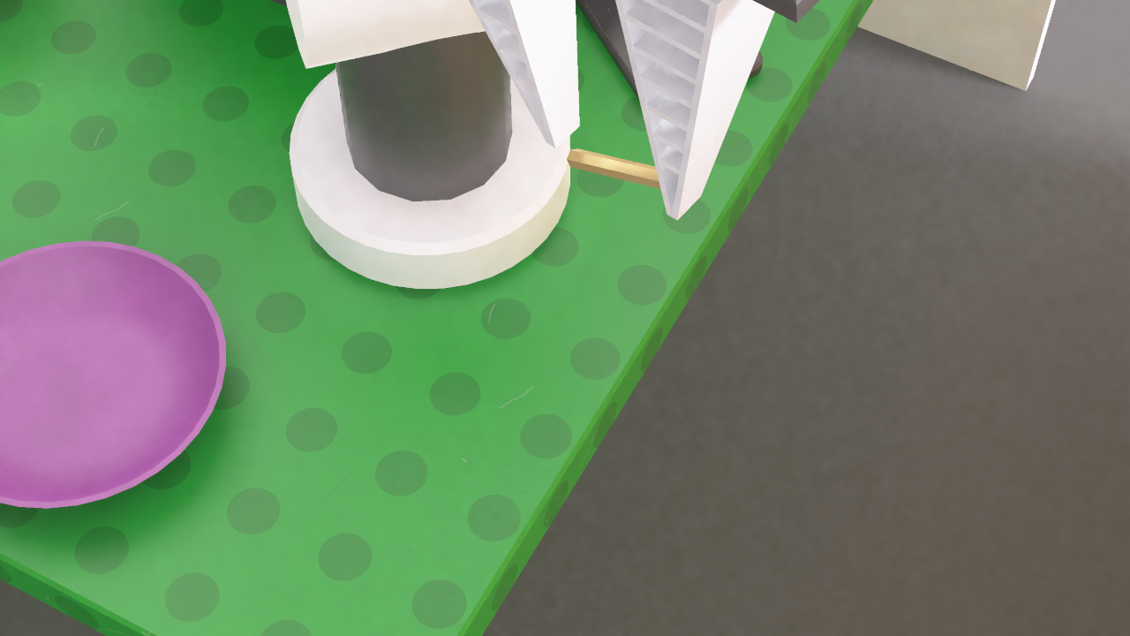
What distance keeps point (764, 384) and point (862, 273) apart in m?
0.15

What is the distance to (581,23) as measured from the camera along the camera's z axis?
3.427ft

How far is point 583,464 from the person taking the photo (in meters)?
0.92

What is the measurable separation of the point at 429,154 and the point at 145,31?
222 mm

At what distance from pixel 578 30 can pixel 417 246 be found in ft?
0.61

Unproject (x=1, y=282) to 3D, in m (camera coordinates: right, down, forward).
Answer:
(-0.262, -0.017, 0.925)

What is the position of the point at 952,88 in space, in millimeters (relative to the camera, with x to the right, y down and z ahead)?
(359, -212, 1839)

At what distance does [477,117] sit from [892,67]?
1.03 meters

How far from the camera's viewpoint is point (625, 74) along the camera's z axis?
1017mm

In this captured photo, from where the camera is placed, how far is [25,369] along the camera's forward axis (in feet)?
3.01

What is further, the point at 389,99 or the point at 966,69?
the point at 966,69

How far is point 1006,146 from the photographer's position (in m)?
1.80

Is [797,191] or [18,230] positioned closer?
[18,230]

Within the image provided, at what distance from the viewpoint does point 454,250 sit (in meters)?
0.92

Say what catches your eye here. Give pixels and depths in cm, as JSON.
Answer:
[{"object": "bowl", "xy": [100, 370], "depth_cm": 91.8}]

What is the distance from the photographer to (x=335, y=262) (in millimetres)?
957

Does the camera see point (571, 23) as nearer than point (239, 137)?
Yes

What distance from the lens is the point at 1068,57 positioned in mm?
1860
